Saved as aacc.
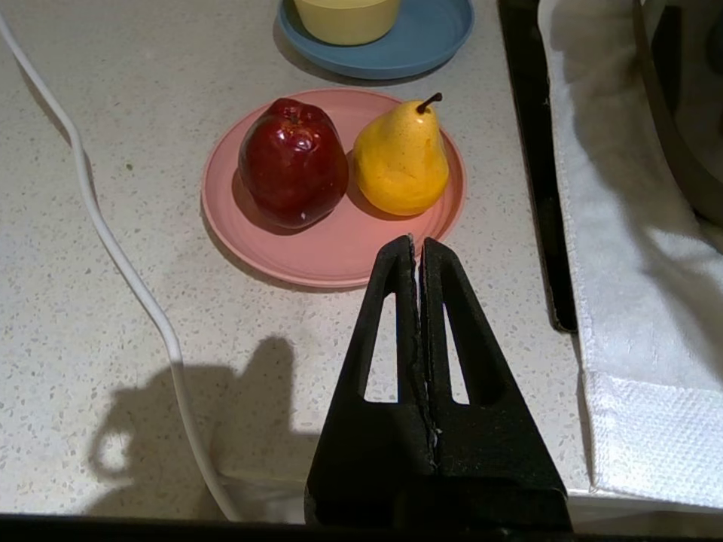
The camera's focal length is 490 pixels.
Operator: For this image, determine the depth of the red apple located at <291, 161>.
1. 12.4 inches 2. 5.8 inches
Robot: 1
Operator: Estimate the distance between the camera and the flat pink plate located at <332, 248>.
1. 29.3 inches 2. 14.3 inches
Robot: 2
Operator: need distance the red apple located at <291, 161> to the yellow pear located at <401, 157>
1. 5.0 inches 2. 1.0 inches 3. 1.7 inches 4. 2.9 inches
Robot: 4
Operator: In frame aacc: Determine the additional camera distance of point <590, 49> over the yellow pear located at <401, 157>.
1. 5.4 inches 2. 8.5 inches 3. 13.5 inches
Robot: 1
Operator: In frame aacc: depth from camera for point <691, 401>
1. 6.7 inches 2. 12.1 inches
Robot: 2
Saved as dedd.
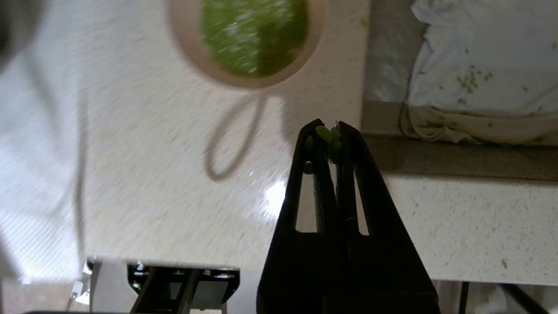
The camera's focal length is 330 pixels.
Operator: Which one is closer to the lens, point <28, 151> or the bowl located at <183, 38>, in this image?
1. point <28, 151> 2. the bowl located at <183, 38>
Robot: 2
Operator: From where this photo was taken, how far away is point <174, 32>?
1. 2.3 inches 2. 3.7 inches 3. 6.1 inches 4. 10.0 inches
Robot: 4
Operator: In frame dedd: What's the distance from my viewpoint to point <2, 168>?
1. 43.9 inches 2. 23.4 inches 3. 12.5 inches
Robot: 3
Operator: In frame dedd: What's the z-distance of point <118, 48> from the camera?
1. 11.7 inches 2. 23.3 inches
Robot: 1
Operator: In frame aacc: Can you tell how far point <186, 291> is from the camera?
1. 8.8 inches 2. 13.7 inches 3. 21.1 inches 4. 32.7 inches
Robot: 2
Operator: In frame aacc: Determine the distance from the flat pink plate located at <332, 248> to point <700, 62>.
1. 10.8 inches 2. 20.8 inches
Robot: 1
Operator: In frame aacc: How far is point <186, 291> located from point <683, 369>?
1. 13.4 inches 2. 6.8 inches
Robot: 1
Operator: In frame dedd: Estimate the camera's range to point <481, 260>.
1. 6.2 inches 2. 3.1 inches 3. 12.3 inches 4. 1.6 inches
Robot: 3
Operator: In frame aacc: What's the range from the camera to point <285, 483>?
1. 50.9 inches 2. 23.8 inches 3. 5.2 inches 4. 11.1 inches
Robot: 4
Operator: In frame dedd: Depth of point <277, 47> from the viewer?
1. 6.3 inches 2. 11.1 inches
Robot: 2
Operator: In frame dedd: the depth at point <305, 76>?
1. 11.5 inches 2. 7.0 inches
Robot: 1
